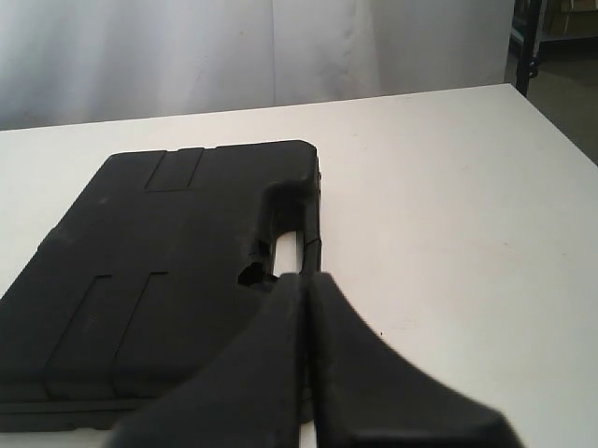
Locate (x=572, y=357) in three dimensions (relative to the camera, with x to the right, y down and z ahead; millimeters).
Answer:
(179, 100, 303)

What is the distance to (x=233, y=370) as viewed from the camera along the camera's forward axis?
7.2 centimetres

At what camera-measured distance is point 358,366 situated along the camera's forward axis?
0.239 ft

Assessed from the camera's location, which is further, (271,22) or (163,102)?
(163,102)

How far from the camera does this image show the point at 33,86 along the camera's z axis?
803 mm

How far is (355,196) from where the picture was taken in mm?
472

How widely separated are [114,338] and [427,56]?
685 millimetres

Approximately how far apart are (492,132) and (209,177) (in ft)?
1.145

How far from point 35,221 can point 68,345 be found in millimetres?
260

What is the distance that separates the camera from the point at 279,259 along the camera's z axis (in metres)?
0.405

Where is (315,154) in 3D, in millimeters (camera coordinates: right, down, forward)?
(17, -49, 446)

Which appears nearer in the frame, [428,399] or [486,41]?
[428,399]

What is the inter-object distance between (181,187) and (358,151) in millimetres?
229

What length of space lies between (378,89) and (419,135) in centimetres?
26.4

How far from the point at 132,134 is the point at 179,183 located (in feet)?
0.883

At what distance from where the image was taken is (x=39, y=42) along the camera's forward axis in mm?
766

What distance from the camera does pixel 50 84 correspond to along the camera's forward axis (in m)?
0.801

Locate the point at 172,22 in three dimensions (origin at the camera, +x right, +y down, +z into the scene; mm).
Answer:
(-202, -294, 747)

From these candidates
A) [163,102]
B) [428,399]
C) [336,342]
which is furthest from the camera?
[163,102]

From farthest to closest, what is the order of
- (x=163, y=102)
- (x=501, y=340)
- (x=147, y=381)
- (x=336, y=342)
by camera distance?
(x=163, y=102) > (x=501, y=340) > (x=147, y=381) > (x=336, y=342)

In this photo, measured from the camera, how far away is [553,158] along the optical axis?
1.636ft

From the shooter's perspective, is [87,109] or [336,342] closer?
[336,342]

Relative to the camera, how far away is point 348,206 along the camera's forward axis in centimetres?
45.8
